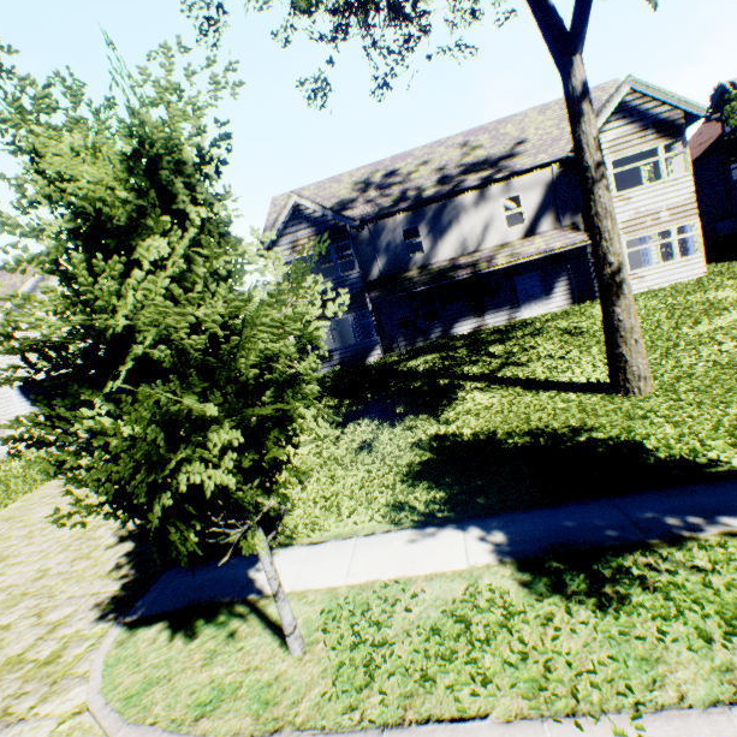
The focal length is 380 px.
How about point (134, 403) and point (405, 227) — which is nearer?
point (134, 403)

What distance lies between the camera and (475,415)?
994 centimetres

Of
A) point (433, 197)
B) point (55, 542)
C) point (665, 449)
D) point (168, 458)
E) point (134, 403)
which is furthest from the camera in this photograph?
point (433, 197)

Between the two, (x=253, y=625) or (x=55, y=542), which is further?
(x=55, y=542)

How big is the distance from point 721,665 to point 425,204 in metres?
19.0

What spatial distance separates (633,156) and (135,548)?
27.7m

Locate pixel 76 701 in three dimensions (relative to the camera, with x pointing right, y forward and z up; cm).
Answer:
(-360, 473, -410)

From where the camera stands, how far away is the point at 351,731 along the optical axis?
346 centimetres

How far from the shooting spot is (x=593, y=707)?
10.3ft

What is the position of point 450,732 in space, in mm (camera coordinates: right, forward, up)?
(689, 3236, -3071)

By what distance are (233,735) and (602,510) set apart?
525 centimetres

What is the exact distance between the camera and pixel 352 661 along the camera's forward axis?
4.07 metres

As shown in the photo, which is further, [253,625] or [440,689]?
[253,625]

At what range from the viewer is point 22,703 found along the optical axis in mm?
4909

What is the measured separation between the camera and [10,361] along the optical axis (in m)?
20.9

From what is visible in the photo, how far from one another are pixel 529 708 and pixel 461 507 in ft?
11.3

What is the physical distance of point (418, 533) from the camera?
6.19m

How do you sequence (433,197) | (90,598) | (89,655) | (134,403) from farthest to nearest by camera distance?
(433,197), (90,598), (89,655), (134,403)

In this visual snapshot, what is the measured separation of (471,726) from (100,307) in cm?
458

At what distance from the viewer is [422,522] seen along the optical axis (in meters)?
6.46

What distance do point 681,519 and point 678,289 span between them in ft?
50.5

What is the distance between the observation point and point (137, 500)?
3206 millimetres

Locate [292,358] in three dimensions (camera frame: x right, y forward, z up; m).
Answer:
(-0.87, 4.42, 0.11)
